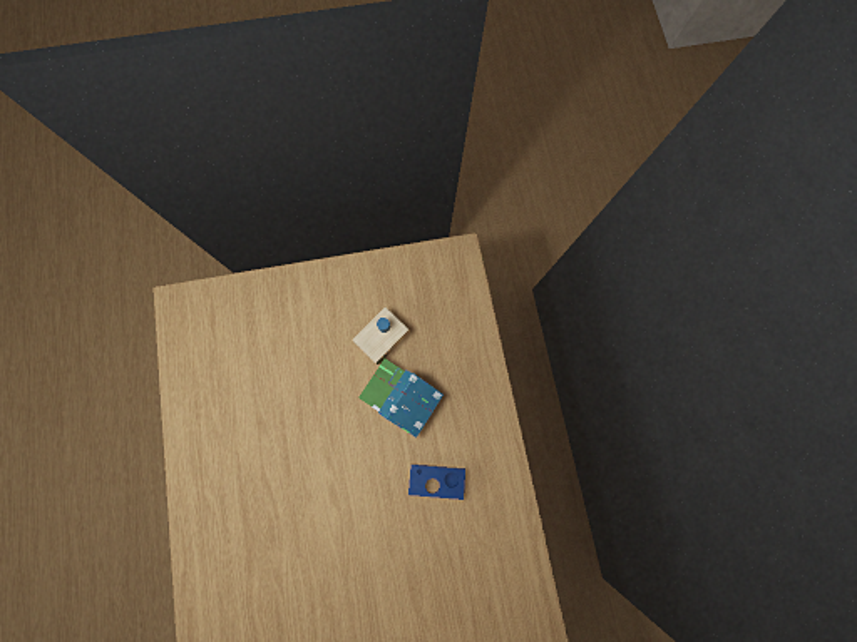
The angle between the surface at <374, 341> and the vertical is 87°.
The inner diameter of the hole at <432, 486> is 1.1 in.
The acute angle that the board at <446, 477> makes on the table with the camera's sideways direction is 5°.
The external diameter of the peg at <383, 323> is 0.9 in.
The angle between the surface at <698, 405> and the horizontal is 90°.
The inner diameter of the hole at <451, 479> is 1.1 in.
